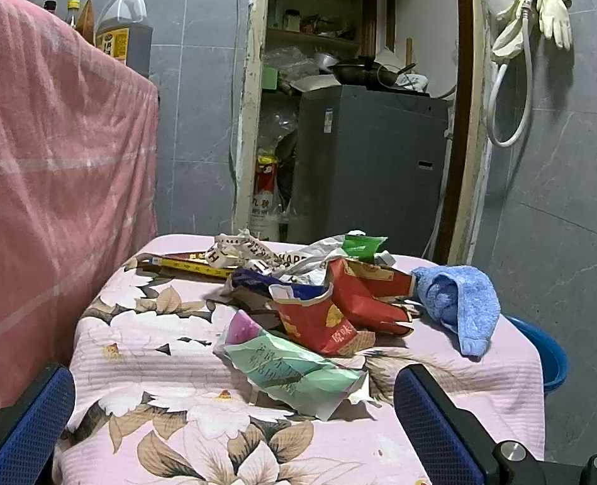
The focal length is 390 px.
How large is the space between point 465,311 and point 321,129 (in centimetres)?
128.6

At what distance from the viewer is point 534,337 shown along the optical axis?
65.0 centimetres

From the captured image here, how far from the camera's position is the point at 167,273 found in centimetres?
40.4

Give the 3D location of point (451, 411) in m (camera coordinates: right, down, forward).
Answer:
(0.040, 0.041, 0.085)

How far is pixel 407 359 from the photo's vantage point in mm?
294

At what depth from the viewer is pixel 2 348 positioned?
192mm

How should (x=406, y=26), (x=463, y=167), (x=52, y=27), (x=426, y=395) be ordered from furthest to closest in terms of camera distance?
(x=406, y=26) > (x=463, y=167) > (x=52, y=27) > (x=426, y=395)

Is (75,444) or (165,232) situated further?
(165,232)

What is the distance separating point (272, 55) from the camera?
2.00m

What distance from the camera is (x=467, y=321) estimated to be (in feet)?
1.07

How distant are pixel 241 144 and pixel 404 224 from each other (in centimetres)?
83.5

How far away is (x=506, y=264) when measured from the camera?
1.12 metres

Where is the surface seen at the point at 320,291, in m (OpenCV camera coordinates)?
(0.017, 0.037, 0.293)

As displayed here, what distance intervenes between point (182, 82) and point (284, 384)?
0.84 meters

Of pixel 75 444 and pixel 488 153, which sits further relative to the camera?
pixel 488 153

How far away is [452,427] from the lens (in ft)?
0.26

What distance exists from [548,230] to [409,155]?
0.66 metres

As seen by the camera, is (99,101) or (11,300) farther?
(99,101)

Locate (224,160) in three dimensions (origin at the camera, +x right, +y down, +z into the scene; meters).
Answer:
(-0.182, -0.209, 0.948)

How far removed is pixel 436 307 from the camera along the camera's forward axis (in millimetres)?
362

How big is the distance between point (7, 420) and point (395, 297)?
30.8 cm

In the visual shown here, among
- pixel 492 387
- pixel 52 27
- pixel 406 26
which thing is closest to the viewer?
pixel 52 27

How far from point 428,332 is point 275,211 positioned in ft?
5.38
